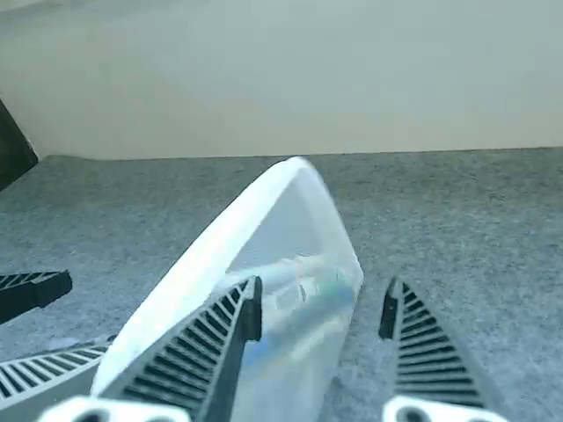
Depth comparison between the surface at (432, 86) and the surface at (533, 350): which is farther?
The surface at (432, 86)
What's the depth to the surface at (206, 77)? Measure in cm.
51.1 cm
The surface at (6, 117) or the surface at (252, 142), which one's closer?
The surface at (252, 142)
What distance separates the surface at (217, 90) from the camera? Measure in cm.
51.8 cm
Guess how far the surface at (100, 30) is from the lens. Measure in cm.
51.4 cm
